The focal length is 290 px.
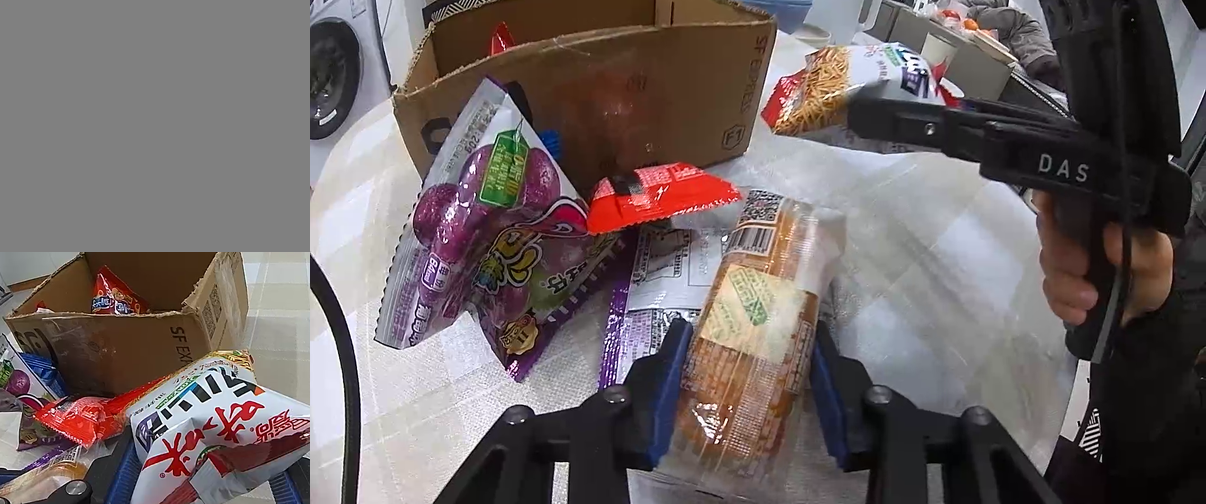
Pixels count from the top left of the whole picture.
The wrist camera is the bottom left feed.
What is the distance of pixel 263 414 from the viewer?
0.086 meters

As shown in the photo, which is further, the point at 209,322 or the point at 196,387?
the point at 209,322

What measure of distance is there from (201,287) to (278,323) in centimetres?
17.4

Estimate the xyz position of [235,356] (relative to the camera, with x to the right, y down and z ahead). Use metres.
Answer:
(0.033, -0.009, 0.115)

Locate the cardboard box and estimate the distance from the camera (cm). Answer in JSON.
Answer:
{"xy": [143, 338], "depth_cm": 20.5}

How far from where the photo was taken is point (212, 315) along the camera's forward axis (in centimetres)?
19.5

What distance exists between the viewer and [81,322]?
21.8 centimetres

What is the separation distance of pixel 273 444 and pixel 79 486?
0.204 feet

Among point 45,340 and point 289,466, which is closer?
point 289,466

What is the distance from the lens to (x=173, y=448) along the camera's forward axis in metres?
0.092

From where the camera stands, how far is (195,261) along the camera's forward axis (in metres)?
0.310

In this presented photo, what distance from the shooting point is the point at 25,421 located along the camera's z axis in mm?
266

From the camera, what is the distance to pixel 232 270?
24.9cm

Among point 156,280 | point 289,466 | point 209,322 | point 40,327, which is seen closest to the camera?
point 289,466

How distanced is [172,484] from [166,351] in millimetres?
127

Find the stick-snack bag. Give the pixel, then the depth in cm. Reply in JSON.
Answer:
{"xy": [217, 432], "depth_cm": 9.0}

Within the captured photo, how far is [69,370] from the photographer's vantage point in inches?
10.67

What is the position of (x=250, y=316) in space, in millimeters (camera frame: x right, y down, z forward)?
(118, -77, 333)

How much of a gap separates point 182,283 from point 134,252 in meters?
0.072
